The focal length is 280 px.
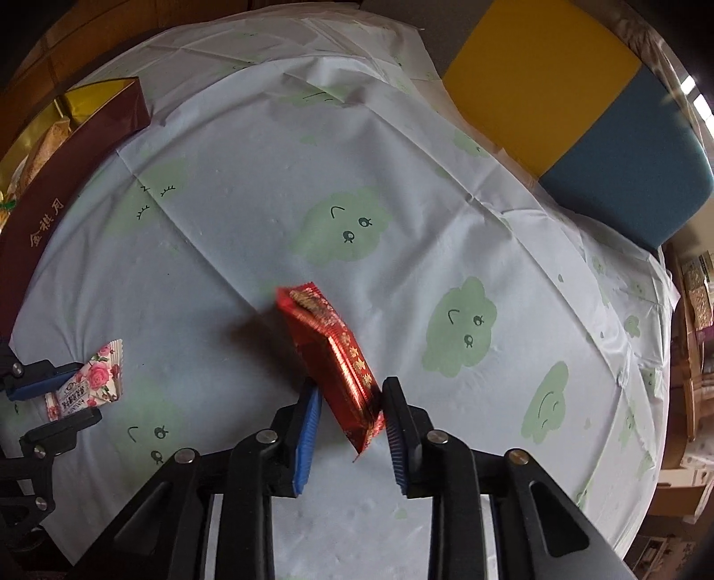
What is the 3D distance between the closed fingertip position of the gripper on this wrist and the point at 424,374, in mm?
41

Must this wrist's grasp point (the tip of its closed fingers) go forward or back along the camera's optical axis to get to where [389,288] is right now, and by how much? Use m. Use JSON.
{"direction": "forward", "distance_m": 0.020}

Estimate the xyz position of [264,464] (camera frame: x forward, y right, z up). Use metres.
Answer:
(0.065, -0.024, -0.042)

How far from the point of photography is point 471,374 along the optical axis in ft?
0.481

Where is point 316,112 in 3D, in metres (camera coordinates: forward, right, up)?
(0.172, -0.027, 0.155)

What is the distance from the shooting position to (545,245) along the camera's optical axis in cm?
18.9

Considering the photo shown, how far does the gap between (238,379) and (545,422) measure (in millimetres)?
201

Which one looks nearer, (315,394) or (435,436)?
(435,436)

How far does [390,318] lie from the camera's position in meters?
0.145

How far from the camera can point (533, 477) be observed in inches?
2.03

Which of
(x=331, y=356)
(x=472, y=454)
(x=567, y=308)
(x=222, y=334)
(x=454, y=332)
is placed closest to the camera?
(x=472, y=454)

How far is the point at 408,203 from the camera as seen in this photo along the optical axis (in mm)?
167

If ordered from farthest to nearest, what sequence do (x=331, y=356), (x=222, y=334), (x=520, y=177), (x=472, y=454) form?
(x=520, y=177)
(x=222, y=334)
(x=331, y=356)
(x=472, y=454)

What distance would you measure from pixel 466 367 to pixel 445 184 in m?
0.130

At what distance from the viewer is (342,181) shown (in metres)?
0.161

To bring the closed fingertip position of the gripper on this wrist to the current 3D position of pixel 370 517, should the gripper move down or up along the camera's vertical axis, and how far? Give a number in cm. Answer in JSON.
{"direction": "down", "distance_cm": 7.2}

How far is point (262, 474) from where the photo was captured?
0.195 feet

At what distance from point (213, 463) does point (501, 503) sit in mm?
82

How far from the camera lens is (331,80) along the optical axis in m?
0.191

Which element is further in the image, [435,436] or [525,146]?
[525,146]

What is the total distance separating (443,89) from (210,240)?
26.71 inches

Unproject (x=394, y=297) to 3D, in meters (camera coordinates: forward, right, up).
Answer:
(0.149, 0.024, 0.008)

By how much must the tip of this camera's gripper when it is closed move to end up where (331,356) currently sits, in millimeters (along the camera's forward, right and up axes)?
(-26, -8, 20)

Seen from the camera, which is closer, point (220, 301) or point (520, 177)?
point (220, 301)

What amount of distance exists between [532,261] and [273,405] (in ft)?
0.682

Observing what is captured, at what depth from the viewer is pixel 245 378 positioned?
0.401ft

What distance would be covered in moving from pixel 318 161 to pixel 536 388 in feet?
0.704
